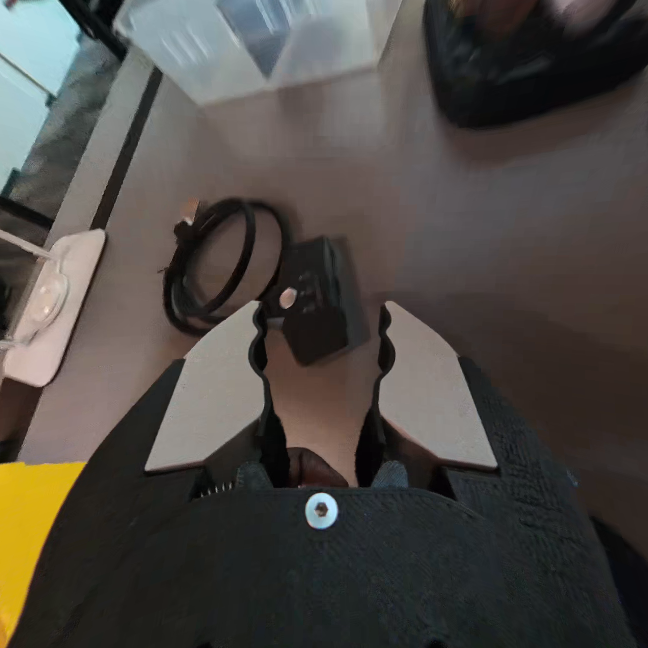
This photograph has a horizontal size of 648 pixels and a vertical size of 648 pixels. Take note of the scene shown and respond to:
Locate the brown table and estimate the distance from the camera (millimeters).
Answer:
(456, 245), 178 millimeters

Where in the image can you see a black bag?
[525, 59]

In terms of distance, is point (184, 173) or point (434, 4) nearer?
point (434, 4)

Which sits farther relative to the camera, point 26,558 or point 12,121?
point 12,121

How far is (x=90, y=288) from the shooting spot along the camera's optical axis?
0.369 metres

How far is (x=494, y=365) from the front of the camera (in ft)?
0.496

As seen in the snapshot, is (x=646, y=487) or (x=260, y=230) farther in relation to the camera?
(x=260, y=230)

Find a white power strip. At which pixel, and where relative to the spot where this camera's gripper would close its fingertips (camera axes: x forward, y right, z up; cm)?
[49,308], offset (23.8, -38.5, 1.2)

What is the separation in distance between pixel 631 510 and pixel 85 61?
18.428 feet

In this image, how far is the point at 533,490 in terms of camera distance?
5.6cm

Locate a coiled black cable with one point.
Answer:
(224,266)

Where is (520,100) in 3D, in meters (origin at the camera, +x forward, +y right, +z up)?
(0.174, 0.126, 0.143)

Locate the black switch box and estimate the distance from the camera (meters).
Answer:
(317, 334), 0.181 meters

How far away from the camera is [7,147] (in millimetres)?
3144

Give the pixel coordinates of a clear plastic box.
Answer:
(252, 45)

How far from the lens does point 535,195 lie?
0.545 feet

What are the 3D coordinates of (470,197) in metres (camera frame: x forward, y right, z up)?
(0.183, 0.099, 0.085)

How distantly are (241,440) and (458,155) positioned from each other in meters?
0.229

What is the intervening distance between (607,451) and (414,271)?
0.131 metres

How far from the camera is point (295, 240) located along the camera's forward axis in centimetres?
23.7

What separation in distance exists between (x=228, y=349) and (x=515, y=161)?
0.694 ft

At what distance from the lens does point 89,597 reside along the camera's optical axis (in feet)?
0.132

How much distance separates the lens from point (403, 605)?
0.039 m
